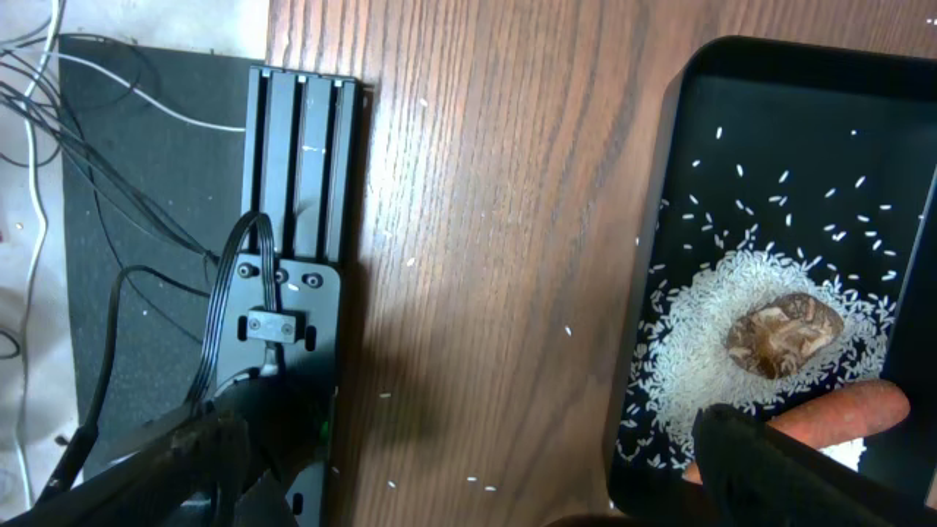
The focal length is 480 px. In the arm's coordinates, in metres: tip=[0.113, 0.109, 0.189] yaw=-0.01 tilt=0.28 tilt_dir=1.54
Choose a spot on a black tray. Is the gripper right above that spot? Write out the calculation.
Black tray: at (820, 117)
Going straight down, the gripper lands at: (468, 261)
Error right in the picture ≈ 0.203 m
Error up in the picture ≈ 0.088 m
Picture right, in the arm's axes = (cos(yaw), sin(yaw)) = (cos(-0.01), sin(-0.01)) = (1.000, -0.010)
Picture up, in the arm's axes = (-sin(yaw), cos(yaw)) = (0.010, 1.000)
Move = error right × picture right + error up × picture up = 0.203 × (1.000, -0.010) + 0.088 × (0.010, 1.000) = (0.204, 0.086) m
Goal = tip + move = (0.113, 0.109) + (0.204, 0.086) = (0.317, 0.195) m
Length of the move = √(0.204² + 0.086²) = 0.221 m
Lined up (within 0.02 m)? 0.221 ≥ 0.02, so no
